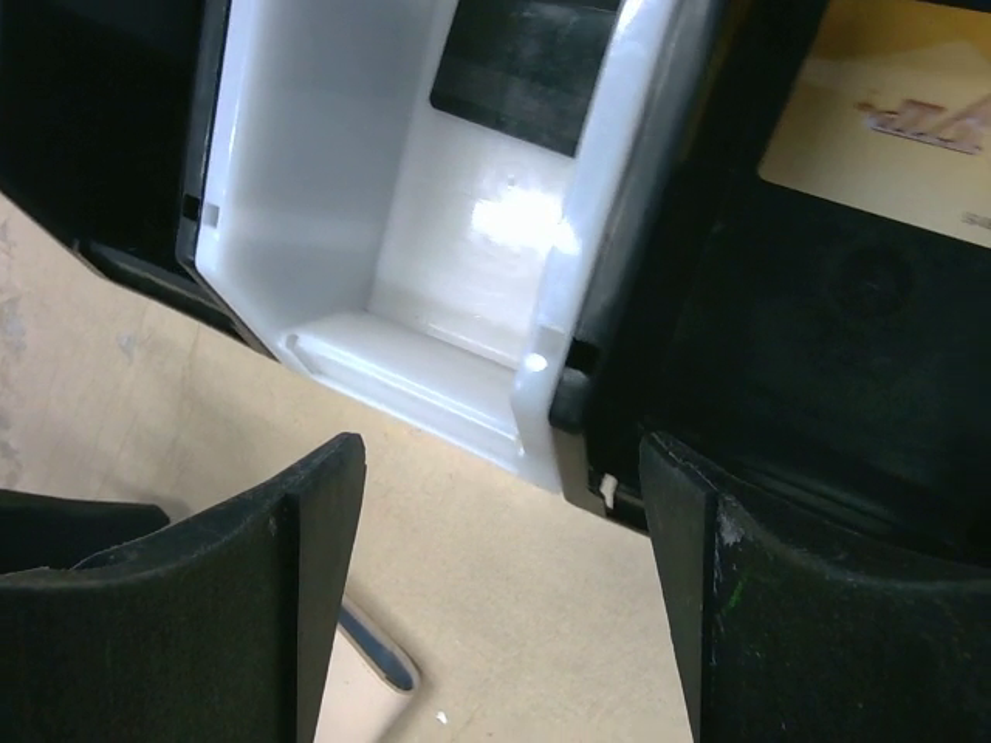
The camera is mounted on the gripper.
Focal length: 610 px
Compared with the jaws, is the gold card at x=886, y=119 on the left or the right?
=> right
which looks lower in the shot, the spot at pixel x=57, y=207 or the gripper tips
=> the gripper tips
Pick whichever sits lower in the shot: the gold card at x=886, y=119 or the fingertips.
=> the fingertips
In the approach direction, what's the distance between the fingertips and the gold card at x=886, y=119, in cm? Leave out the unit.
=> 8.4
